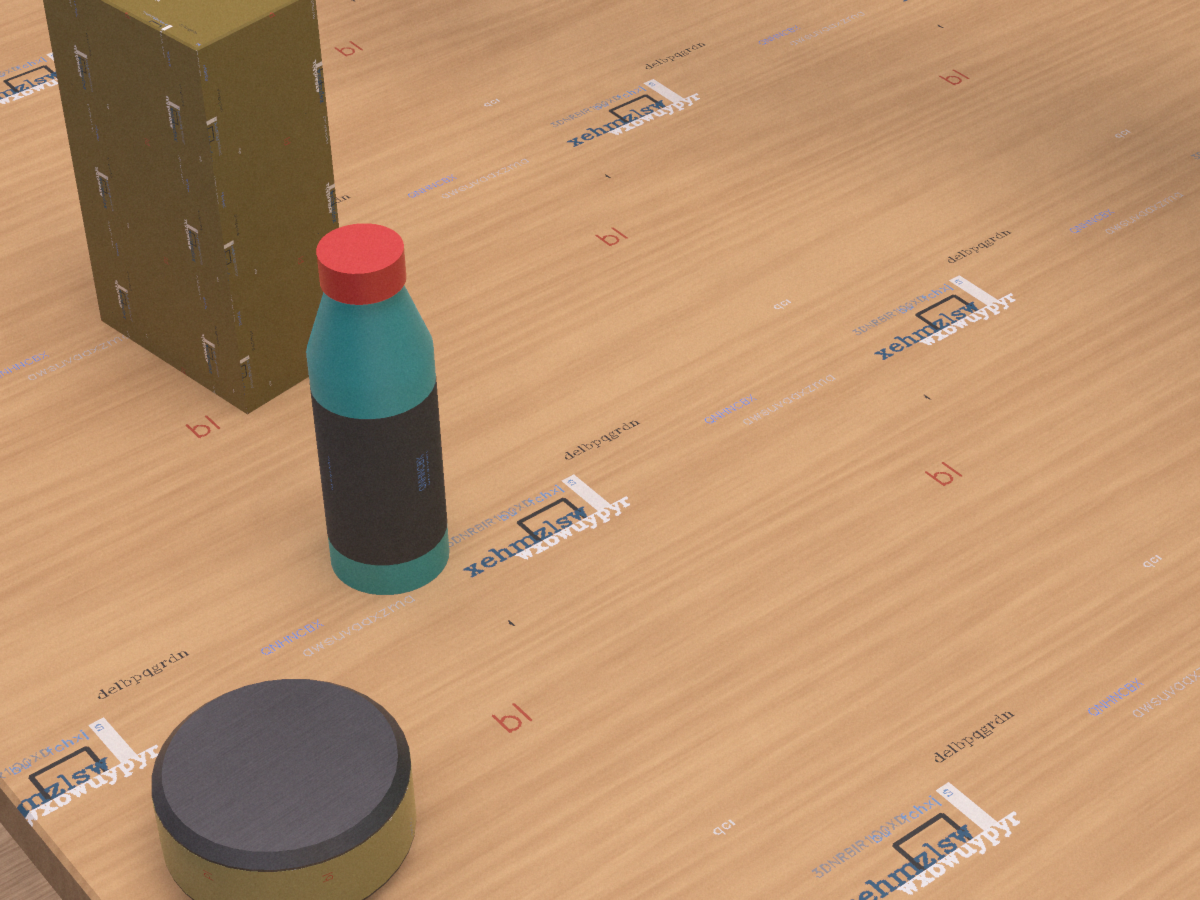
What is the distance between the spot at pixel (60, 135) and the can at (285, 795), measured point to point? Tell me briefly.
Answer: Looks like 478 mm.
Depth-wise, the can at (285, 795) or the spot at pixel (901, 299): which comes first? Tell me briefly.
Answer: Closer: the can at (285, 795)
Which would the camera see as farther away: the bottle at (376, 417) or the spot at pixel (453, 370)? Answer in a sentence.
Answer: The spot at pixel (453, 370) is more distant.
